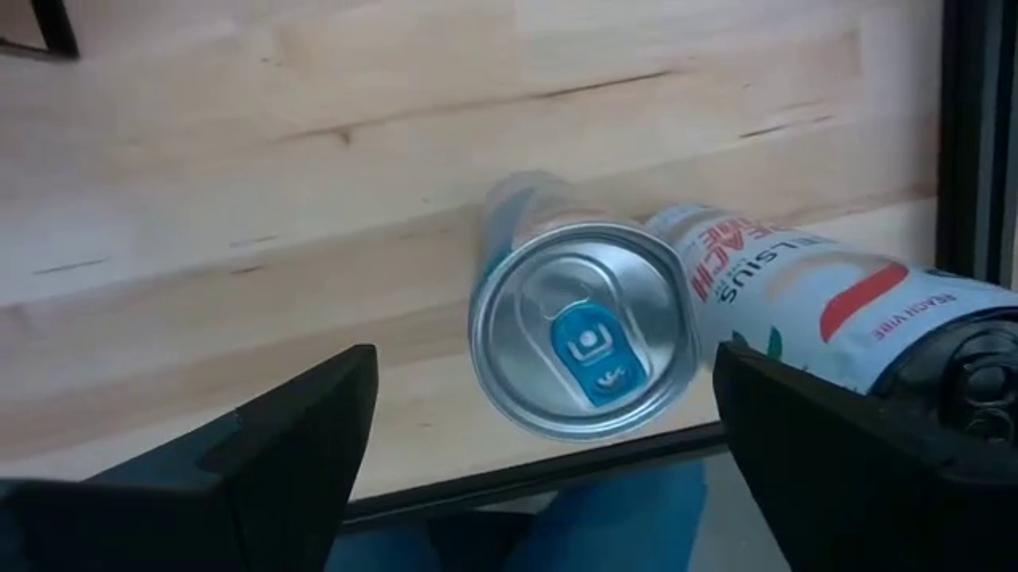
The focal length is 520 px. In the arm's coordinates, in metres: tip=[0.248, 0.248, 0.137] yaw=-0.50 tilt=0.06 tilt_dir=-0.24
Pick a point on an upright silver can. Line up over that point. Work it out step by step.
Upright silver can: at (587, 324)
Going straight down, the gripper lands at: (549, 351)
Offset right in the image ≈ 0.008 m
Offset up in the image ≈ 0.007 m
Image right, in the arm's axes = (cos(yaw), sin(yaw)) = (cos(-0.50), sin(-0.50)) = (0.878, -0.479)
Image up, in the arm's axes = (-sin(yaw), cos(yaw)) = (0.479, 0.878)
Move = offset right × image right + offset up × image up = 0.008 × (0.878, -0.479) + 0.007 × (0.479, 0.878) = (0.010, 0.002) m
New position = tip + move = (0.248, 0.248) + (0.010, 0.002) = (0.258, 0.250) m
Length of the move = √(0.010² + 0.002²) = 0.010 m
Lined up before moving (within 0.02 m)? 0.010 < 0.02, so yes
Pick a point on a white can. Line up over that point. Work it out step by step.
White can: at (796, 294)
Going straight down, the gripper lands at: (549, 351)
Offset right in the image ≈ 0.069 m
Offset up in the image ≈ 0.006 m
Image right, in the arm's axes = (cos(yaw), sin(yaw)) = (cos(-0.50), sin(-0.50)) = (0.878, -0.479)
Image up, in the arm's axes = (-sin(yaw), cos(yaw)) = (0.479, 0.878)
Move = offset right × image right + offset up × image up = 0.069 × (0.878, -0.479) + 0.006 × (0.479, 0.878) = (0.063, -0.028) m
New position = tip + move = (0.248, 0.248) + (0.063, -0.028) = (0.311, 0.220) m
Length of the move = √(0.063² + (-0.028)²) = 0.069 m
Lined up before moving (within 0.02 m)? 0.069 ≥ 0.02, so no
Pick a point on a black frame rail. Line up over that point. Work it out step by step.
Black frame rail: at (971, 129)
Going straight down, the gripper lands at: (549, 351)
Offset right in the image ≈ 0.208 m
Offset up in the image ≈ 0.043 m
Image right, in the arm's axes = (cos(yaw), sin(yaw)) = (cos(-0.50), sin(-0.50)) = (0.878, -0.479)
Image up, in the arm's axes = (-sin(yaw), cos(yaw)) = (0.479, 0.878)
Move = offset right × image right + offset up × image up = 0.208 × (0.878, -0.479) + 0.043 × (0.479, 0.878) = (0.203, -0.062) m
New position = tip + move = (0.248, 0.248) + (0.203, -0.062) = (0.451, 0.186) m
Length of the move = √(0.203² + (-0.062)²) = 0.212 m
Lined up before moving (within 0.02 m)? 0.212 ≥ 0.02, so no
